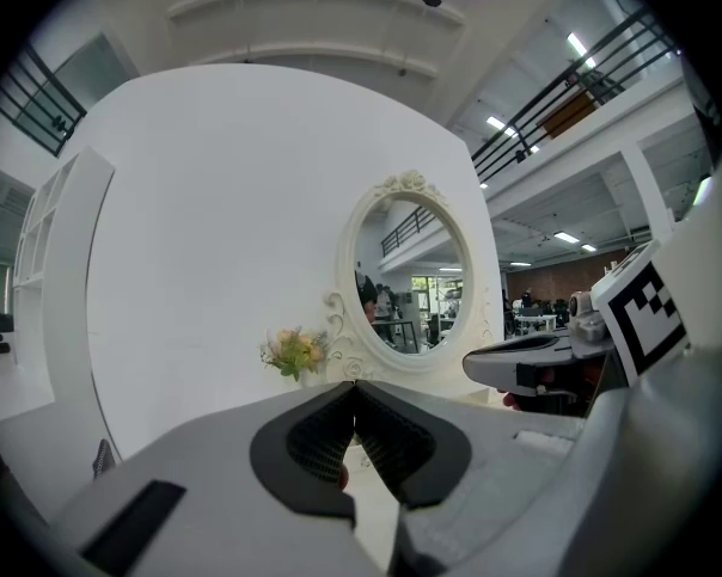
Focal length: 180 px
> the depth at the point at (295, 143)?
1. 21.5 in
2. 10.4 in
1.
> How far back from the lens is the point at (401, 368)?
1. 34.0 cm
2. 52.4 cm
2.
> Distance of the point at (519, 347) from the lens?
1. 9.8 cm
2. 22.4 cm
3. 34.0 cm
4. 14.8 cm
4.
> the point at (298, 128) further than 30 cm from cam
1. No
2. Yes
2.
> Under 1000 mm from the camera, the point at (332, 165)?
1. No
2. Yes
2.
